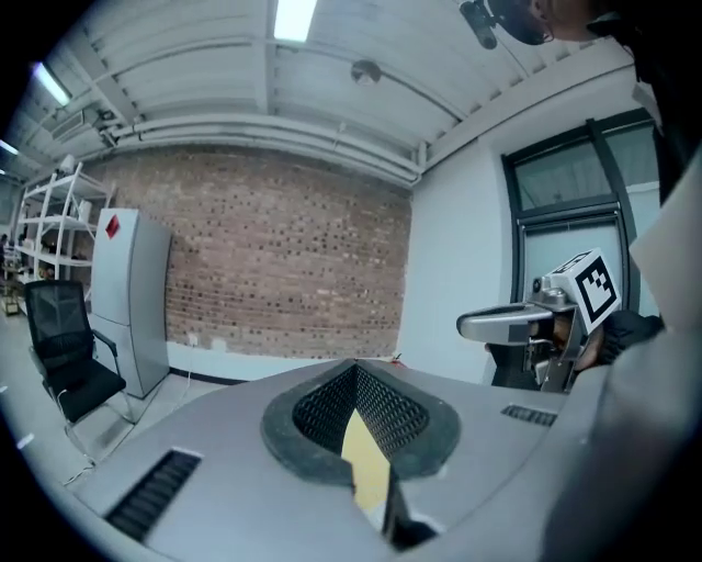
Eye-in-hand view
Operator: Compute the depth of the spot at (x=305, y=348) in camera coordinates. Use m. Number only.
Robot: 1.595
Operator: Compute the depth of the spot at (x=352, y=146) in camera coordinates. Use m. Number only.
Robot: 1.360
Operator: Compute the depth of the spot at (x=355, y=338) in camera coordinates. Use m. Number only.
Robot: 1.780
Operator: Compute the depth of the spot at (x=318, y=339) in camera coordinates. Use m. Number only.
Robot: 1.640
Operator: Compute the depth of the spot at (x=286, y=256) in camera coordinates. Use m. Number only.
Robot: 1.518
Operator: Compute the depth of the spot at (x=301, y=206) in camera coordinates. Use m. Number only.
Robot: 1.542
